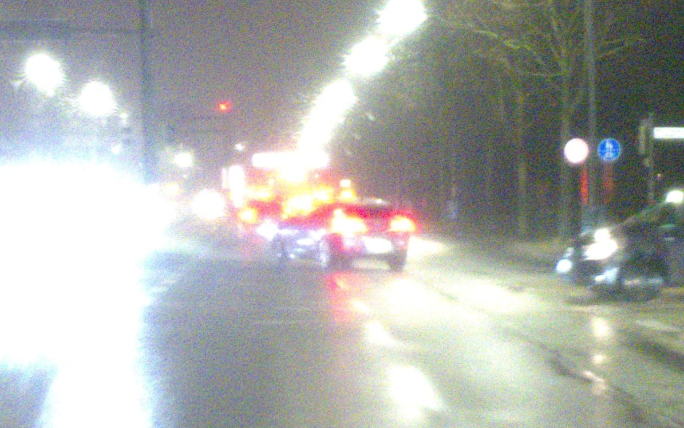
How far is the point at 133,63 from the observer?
138 feet

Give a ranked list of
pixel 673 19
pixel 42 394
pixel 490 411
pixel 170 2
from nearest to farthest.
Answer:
pixel 490 411 → pixel 42 394 → pixel 170 2 → pixel 673 19

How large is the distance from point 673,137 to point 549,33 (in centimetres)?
795

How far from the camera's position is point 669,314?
24.4 meters

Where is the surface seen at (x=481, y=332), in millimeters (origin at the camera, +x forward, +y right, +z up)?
(22036, 1561, -1320)

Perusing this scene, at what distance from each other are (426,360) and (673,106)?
28.7 metres

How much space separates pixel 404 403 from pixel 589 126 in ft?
127

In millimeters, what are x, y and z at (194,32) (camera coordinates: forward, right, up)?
(42099, -3160, 3874)

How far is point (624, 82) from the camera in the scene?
52.8m

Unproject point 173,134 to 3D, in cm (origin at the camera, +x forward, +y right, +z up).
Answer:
(4221, -362, 170)

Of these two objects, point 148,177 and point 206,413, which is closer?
point 206,413

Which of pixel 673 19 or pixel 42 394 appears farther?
pixel 673 19

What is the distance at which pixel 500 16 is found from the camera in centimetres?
5680

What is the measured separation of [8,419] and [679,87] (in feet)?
112

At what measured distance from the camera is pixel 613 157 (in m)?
52.9

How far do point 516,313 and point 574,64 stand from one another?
29017 millimetres

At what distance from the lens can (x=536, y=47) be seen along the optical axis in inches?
2269

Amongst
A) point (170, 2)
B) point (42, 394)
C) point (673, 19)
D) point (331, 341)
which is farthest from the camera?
point (673, 19)

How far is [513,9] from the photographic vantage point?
5648 cm

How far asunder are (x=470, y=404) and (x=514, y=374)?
88.9 inches

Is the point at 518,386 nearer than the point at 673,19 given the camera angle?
Yes

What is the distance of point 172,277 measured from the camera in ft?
138

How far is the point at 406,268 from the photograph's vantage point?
40.9 meters
